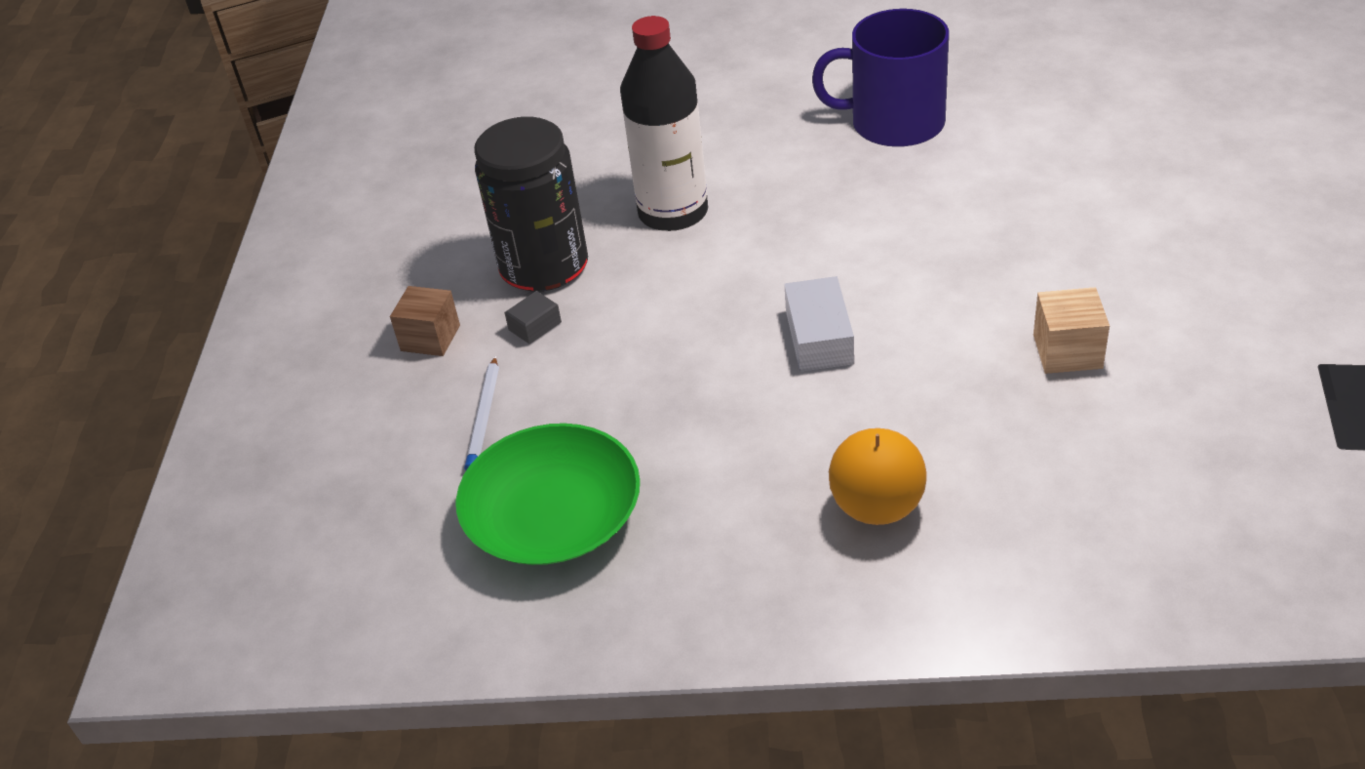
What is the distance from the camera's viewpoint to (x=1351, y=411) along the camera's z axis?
1.025m

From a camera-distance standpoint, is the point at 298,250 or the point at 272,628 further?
the point at 298,250

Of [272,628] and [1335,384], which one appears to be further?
[1335,384]

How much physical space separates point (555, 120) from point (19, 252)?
191.9 centimetres

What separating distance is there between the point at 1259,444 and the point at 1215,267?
0.636 feet

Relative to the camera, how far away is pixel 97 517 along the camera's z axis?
2.332m

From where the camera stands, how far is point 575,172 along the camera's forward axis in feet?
4.345

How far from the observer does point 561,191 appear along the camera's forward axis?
1.144 m

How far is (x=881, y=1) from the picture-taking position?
1.491 meters

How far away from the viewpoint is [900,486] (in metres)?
0.952

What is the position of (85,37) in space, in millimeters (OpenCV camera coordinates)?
(-1458, -846, 3487)

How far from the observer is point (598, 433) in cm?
104.5

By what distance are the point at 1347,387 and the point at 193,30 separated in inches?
120.59

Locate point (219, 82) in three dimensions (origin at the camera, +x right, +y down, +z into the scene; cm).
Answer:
(-106.1, -69.2, 327.6)

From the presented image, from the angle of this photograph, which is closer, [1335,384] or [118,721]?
[118,721]

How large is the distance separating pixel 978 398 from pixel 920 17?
41.3cm

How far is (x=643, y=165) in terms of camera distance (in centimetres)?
120.6
